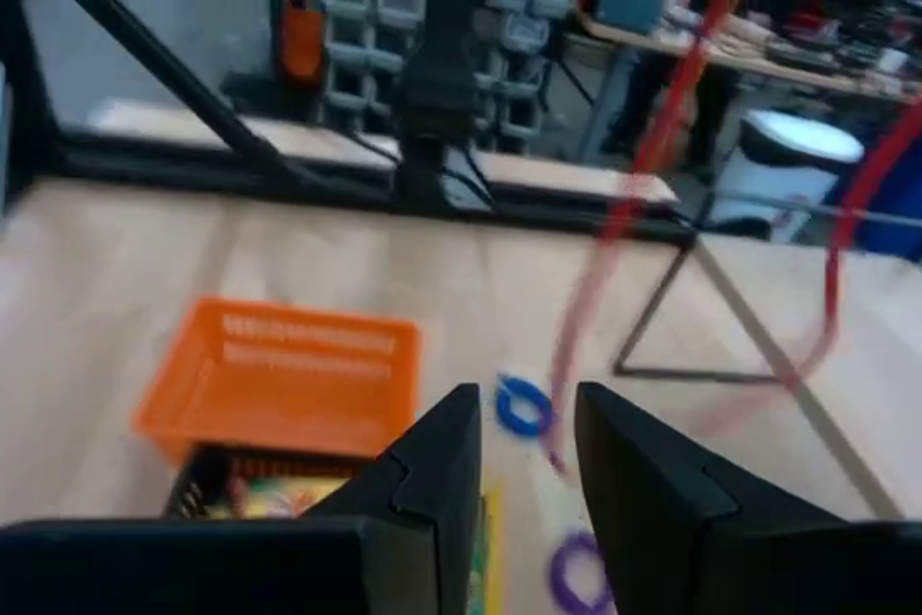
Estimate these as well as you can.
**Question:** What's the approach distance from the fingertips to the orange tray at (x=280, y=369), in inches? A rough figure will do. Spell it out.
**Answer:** ten inches

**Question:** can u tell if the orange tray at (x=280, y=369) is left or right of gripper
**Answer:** left

